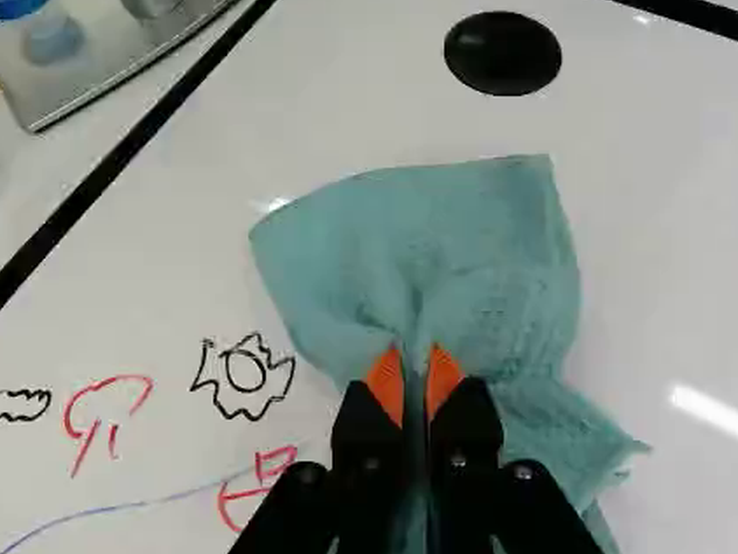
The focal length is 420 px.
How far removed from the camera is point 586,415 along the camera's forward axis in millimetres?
163

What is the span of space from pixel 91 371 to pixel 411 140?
0.775 feet

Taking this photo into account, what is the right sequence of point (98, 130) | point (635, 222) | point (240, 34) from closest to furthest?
point (635, 222)
point (98, 130)
point (240, 34)

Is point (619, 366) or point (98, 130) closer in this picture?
point (619, 366)

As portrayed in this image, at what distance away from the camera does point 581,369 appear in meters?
0.215

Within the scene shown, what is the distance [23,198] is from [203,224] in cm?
19.2

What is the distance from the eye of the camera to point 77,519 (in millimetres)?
209

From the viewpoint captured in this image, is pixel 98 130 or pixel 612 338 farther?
pixel 98 130

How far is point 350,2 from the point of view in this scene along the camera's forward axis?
1.152 ft

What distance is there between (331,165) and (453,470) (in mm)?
218

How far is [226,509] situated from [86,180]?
291mm

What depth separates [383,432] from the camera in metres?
0.126

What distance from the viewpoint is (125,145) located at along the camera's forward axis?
0.374 m

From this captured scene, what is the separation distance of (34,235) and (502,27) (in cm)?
39.5

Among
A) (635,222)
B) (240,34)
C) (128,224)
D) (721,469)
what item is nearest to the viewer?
(721,469)

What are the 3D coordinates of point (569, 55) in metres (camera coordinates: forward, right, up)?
(0.310, 0.152, 0.169)

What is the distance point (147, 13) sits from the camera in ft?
1.371

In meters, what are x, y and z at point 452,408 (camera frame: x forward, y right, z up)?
(0.138, 0.028, -0.045)

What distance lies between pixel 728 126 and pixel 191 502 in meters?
0.405

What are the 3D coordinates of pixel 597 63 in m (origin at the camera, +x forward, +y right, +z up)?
(0.303, 0.171, 0.160)

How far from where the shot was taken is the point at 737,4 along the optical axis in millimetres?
312

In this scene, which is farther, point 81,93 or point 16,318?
point 81,93

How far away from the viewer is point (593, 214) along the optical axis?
0.253m
